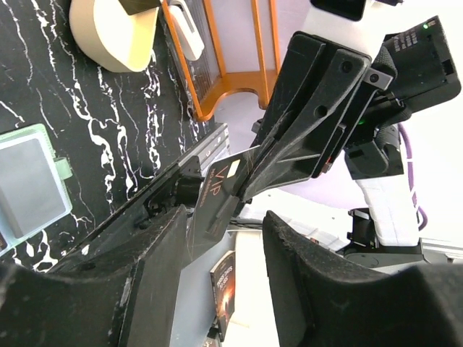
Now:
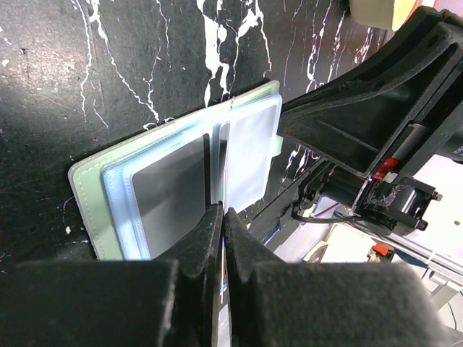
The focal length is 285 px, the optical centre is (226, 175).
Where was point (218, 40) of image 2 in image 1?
out of view
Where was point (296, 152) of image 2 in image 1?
[113, 176]
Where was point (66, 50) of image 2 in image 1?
out of view
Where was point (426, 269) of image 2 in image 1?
hidden
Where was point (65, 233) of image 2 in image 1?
out of view
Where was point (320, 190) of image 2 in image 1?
[172, 203]
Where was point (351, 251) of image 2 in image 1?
[256, 249]
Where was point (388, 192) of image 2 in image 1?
hidden
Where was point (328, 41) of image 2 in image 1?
[93, 89]
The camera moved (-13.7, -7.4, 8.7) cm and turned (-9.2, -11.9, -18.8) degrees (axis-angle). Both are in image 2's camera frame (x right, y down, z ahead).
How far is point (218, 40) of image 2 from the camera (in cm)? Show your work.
In image 1: out of view, so can't triangulate
Estimated depth ≈ 15.0 cm
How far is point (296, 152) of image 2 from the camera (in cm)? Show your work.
In image 1: (113, 176)
Lens distortion: small
Without the rotation = (113, 176) rotated by (9.2, 11.9, 18.8) degrees = (187, 106)
Parallax in x = 187 − 296 = -109 px
Pixels from centre = 187 − 226 = -39 px
Depth = (focal length × move right − pixels from centre × move ahead) ÷ parallax = (285 × (-13.7) − (-39) × 8.7) ÷ (-109) = (-3904.5 − (-339.3)) ÷ (-109) = -3565.2 ÷ (-109) = 32.7 cm
